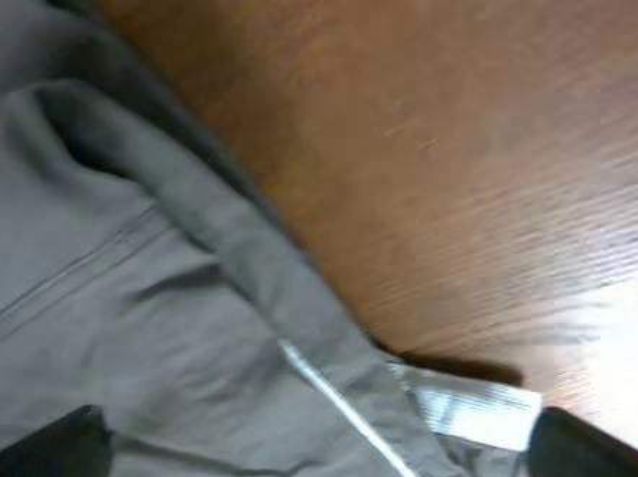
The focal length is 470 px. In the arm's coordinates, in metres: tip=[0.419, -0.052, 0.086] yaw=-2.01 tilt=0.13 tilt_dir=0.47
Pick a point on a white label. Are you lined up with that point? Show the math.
White label: at (475, 411)
Going straight down, the gripper lands at: (346, 261)
Offset right in the image ~ 0.057 m
Offset up in the image ~ -0.066 m
Image right, in the arm's axes = (cos(yaw), sin(yaw)) = (cos(-2.01), sin(-2.01)) = (-0.425, -0.905)
Image up, in the arm's axes = (-sin(yaw), cos(yaw)) = (0.905, -0.425)
Move = offset right * image right + offset up * image up = 0.057 * (-0.425, -0.905) + (-0.066) * (0.905, -0.425) = (-0.084, -0.024) m
Target = tip + move = (0.419, -0.052) + (-0.084, -0.024) = (0.335, -0.076) m
Length of the move = sqrt((-0.084)**2 + (-0.024)**2) = 0.087 m
Lined up (within 0.02 m)? 0.087 >= 0.02, so no
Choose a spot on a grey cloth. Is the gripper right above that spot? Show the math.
Grey cloth: at (152, 332)
Going straight down, the gripper lands at: (346, 261)
Offset right in the image ~ -0.083 m
Offset up in the image ~ -0.035 m
Image right, in the arm's axes = (cos(yaw), sin(yaw)) = (cos(-2.01), sin(-2.01)) = (-0.425, -0.905)
Image up, in the arm's axes = (-sin(yaw), cos(yaw)) = (0.905, -0.425)
Move = offset right * image right + offset up * image up = -0.083 * (-0.425, -0.905) + (-0.035) * (0.905, -0.425) = (0.004, 0.090) m
Target = tip + move = (0.419, -0.052) + (0.004, 0.090) = (0.423, 0.038) m
Length of the move = sqrt(0.004**2 + 0.090**2) = 0.090 m
Lined up (within 0.02 m)? 0.090 >= 0.02, so no
